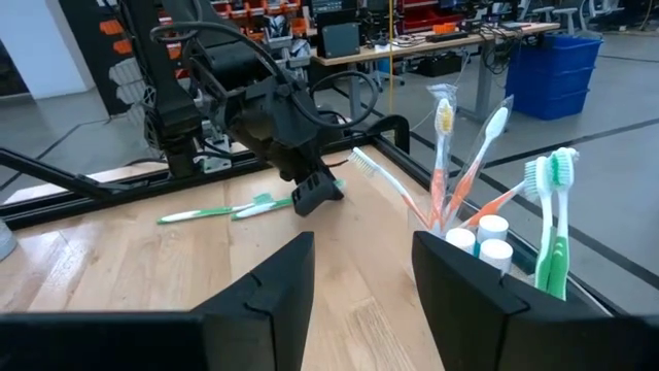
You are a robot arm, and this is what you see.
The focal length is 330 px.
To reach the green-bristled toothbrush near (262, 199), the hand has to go left.
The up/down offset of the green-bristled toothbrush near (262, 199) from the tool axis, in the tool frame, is 15.3 cm down.
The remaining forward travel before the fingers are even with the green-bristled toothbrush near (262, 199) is 40.1 cm.
